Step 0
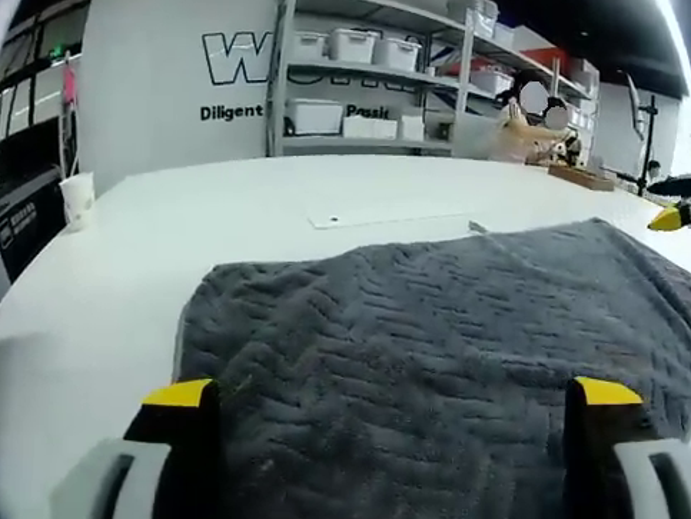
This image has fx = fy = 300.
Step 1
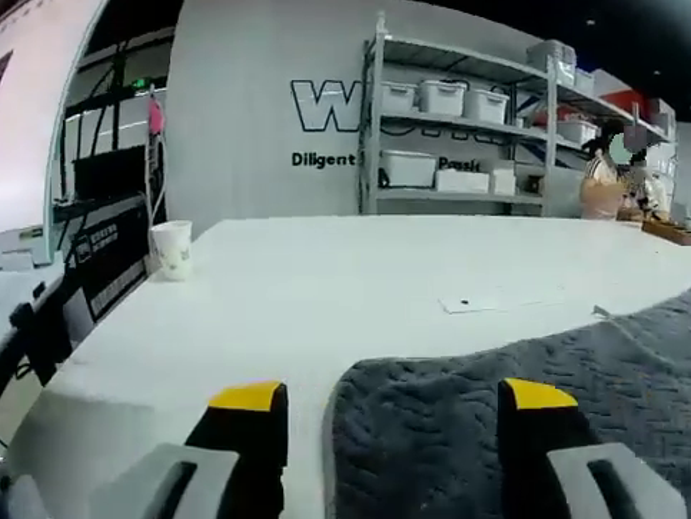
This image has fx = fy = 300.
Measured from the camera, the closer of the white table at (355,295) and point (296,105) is the white table at (355,295).
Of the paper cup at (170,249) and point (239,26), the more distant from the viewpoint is point (239,26).
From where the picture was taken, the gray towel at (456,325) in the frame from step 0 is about 0.7 ft away.
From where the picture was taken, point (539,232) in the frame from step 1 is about 2.4 ft away.
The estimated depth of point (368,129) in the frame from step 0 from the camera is 7.3 ft.
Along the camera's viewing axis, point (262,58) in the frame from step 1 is 6.8 ft out.
